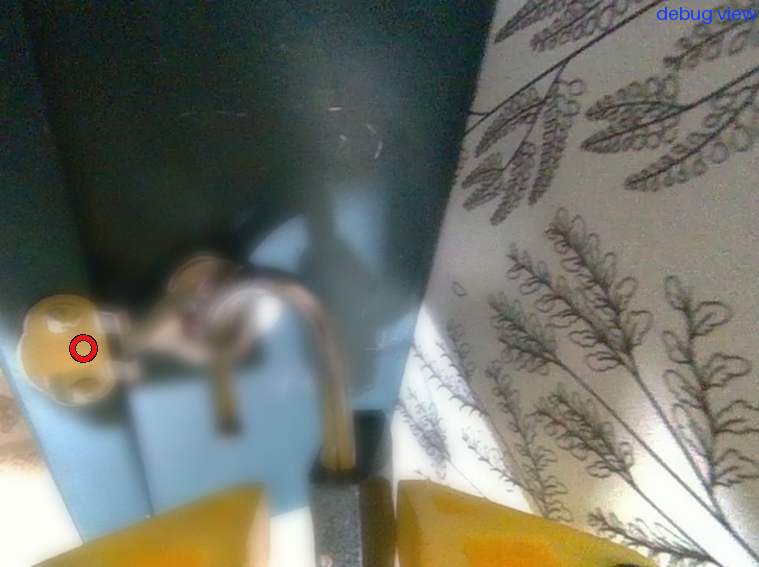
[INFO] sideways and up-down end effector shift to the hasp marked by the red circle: 3.8cm to the left; 3.0cm up
